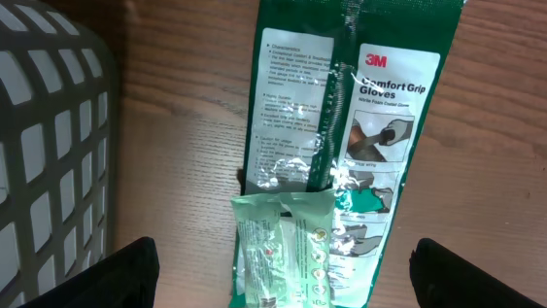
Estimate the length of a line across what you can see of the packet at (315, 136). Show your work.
Real size ~ 13.4 cm
Opposite edges: (248, 125), (413, 152)
Size in pixels = sqrt((413 - 248)**2 + (152 - 125)**2) = 167 px
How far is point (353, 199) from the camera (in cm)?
26.0
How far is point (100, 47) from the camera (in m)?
0.209
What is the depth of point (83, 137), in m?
0.172
